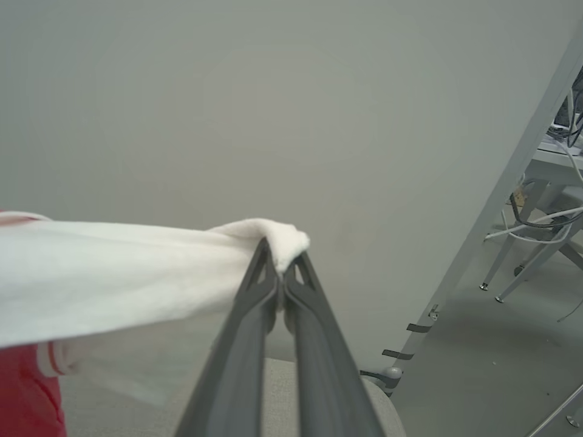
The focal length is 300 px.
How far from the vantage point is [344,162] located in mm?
484

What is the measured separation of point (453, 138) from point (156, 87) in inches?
18.19

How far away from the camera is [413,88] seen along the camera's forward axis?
1.391 ft

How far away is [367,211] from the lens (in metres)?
0.52

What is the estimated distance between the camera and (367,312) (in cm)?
63.8

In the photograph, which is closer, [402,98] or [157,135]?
[402,98]

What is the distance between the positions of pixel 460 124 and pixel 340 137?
0.17 meters

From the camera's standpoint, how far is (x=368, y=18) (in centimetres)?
38.9

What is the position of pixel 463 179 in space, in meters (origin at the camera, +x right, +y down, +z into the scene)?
(0.268, -0.061, 0.477)

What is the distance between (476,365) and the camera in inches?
46.31

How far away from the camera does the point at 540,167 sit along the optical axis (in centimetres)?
54.6

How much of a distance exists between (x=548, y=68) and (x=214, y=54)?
45.2 centimetres

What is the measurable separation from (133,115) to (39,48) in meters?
0.18

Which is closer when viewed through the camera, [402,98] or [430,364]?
[402,98]

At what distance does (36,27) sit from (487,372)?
163.1cm

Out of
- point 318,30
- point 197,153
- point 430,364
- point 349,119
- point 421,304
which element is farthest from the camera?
point 430,364

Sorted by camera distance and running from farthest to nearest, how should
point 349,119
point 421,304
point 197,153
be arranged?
point 421,304 → point 197,153 → point 349,119

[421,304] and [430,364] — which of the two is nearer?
[421,304]

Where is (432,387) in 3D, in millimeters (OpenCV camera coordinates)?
(495, 595, 1062)

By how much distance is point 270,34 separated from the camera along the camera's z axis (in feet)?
1.33

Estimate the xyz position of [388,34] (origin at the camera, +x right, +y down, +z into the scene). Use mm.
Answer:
(128, -243, 396)

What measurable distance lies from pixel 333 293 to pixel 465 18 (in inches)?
19.40

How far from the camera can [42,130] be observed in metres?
0.51
